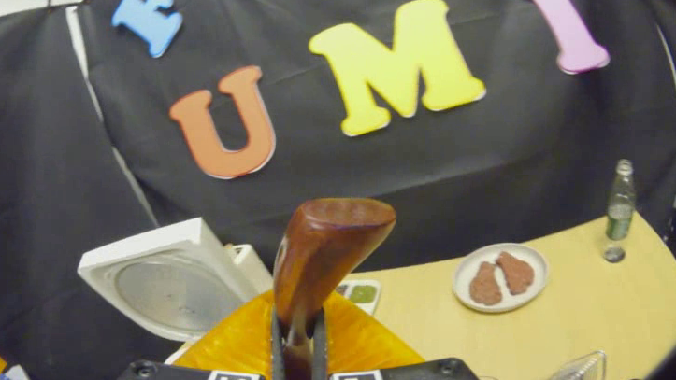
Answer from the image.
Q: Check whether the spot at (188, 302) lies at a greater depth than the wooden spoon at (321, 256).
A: yes
